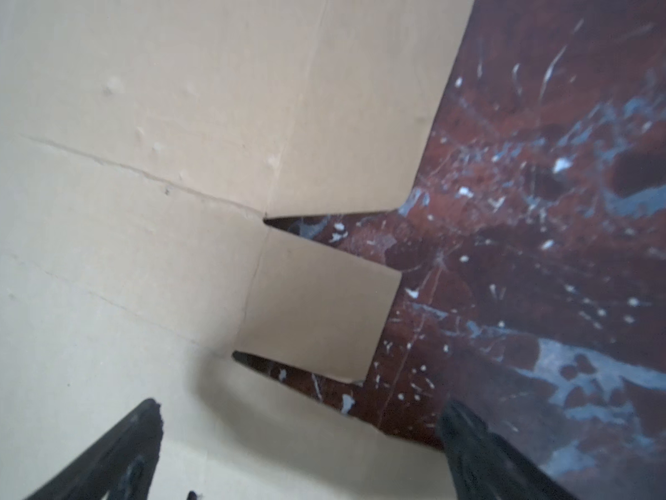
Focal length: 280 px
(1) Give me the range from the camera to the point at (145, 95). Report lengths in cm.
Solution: 10.5 cm
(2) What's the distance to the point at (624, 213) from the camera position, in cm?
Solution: 10.4 cm
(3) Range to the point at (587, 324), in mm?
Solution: 106 mm
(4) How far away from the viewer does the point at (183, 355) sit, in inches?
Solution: 4.3 in
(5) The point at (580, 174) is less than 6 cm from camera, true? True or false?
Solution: false
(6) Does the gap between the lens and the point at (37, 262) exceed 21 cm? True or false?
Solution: false
